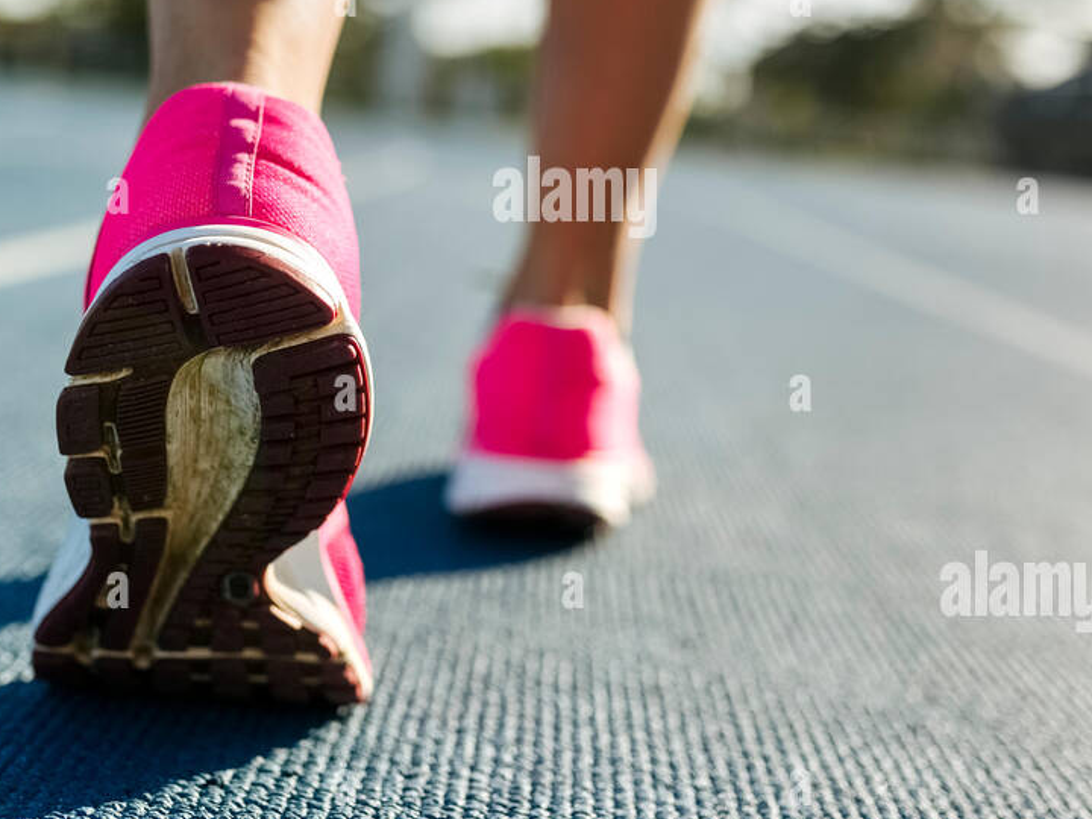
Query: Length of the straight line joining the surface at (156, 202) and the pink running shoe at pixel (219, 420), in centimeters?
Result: 6.9
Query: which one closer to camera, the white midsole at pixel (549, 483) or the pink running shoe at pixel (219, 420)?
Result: pink running shoe
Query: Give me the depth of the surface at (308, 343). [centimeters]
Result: 65.6
